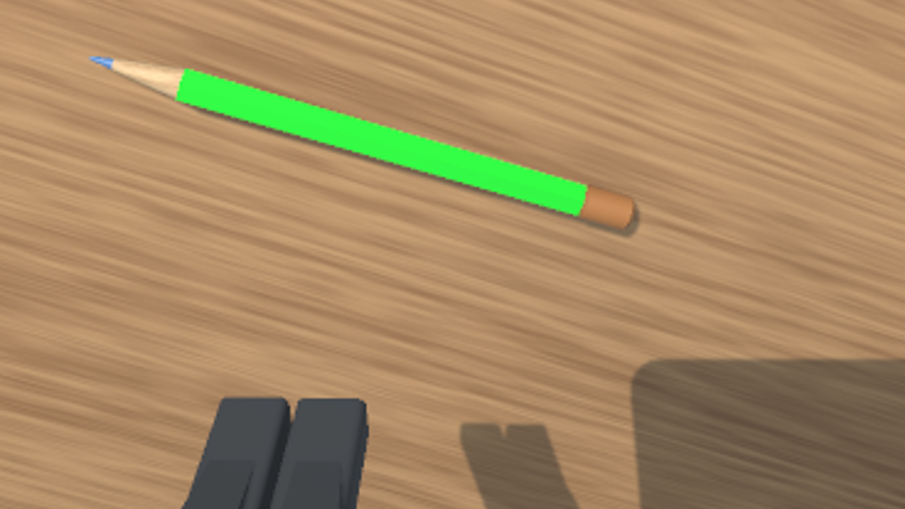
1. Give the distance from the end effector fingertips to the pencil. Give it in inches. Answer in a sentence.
The pencil is 3.0 inches away.
